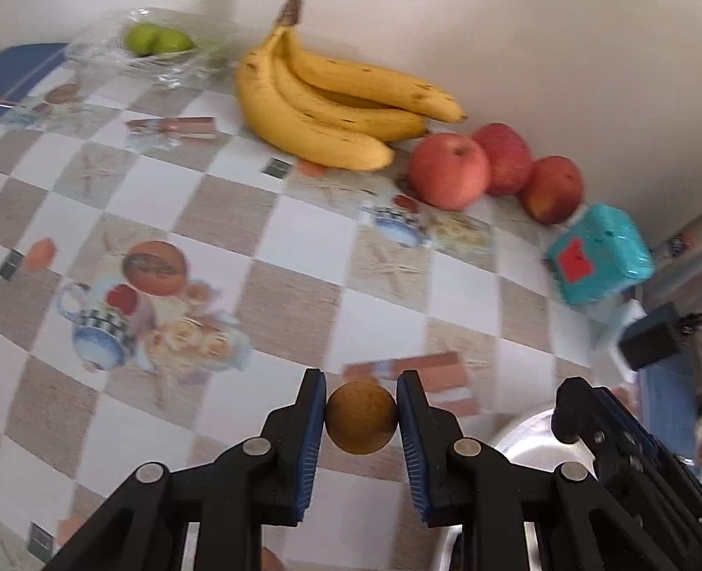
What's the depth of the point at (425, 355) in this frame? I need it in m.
Around 0.25m.

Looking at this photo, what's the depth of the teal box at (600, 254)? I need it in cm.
Around 27cm.

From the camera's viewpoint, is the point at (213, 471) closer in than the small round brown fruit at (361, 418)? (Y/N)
Y.

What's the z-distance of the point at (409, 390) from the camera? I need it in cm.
Around 10cm.

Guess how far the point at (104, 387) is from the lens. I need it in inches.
Around 7in.

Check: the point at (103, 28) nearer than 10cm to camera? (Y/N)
N.

